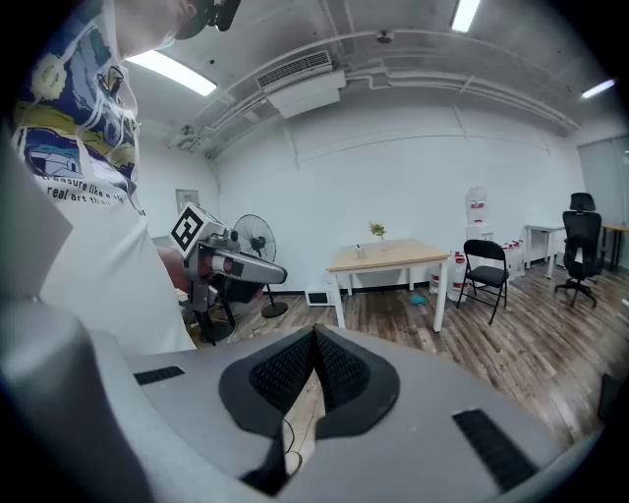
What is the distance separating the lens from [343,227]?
6.937 ft

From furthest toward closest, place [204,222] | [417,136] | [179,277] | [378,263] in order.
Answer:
[417,136]
[378,263]
[179,277]
[204,222]

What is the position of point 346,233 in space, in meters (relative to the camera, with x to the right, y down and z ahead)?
(0.455, -0.275, 2.119)

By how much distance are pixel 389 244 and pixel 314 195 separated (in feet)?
4.17

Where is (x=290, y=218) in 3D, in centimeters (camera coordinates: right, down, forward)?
(-39.8, -54.5, 234.7)

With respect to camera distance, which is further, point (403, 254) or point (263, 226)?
point (263, 226)

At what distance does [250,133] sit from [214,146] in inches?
32.23

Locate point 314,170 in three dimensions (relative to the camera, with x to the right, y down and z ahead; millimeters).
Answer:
(-16, -1229, 2065)

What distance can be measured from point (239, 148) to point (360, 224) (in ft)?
8.82

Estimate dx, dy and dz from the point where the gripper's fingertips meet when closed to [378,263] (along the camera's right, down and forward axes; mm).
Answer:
(501, 36, 993)

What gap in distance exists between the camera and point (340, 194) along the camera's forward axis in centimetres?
202.2

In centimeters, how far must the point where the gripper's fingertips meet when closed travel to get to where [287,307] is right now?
226.1

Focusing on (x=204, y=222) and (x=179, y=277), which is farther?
(x=179, y=277)

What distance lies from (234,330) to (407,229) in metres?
2.74

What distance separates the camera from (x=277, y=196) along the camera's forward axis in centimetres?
233.9

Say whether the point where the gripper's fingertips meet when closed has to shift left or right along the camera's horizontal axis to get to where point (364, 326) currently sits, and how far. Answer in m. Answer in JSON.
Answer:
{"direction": "right", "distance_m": 0.537}

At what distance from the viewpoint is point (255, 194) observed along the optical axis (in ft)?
8.08

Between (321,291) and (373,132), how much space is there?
2.38 meters

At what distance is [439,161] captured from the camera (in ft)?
4.83

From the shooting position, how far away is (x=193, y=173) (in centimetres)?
215.3

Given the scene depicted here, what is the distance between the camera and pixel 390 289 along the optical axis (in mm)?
2077

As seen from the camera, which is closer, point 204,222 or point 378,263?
point 204,222

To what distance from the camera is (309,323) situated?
175.1cm

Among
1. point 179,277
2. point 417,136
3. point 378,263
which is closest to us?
point 179,277

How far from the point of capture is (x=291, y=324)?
1.78m

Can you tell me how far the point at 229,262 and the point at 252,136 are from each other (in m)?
3.18

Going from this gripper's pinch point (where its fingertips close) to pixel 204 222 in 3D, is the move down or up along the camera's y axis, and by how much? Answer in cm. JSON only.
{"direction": "up", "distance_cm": 9.4}
